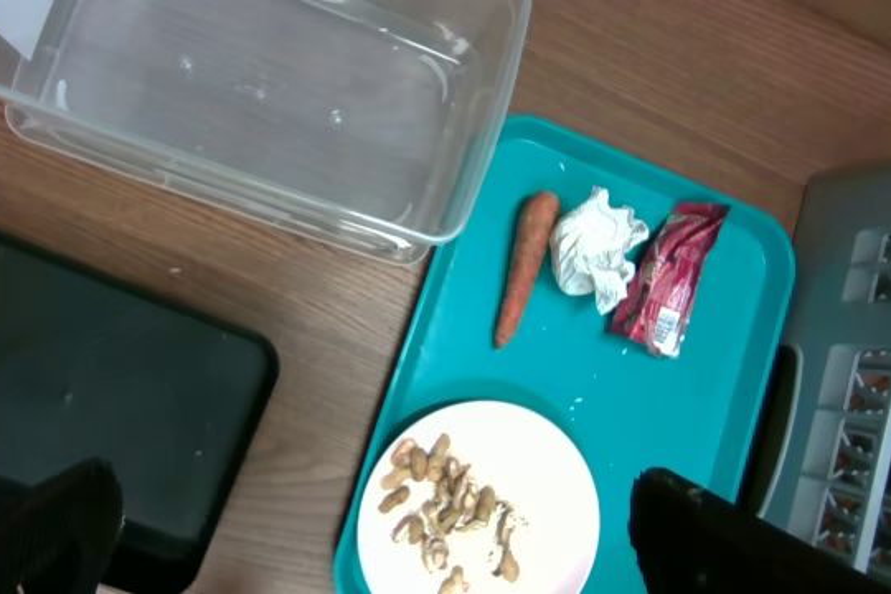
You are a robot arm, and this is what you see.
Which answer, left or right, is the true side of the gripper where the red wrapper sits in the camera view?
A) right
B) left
A)
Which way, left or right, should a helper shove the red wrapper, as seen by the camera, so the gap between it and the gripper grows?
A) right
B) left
A)
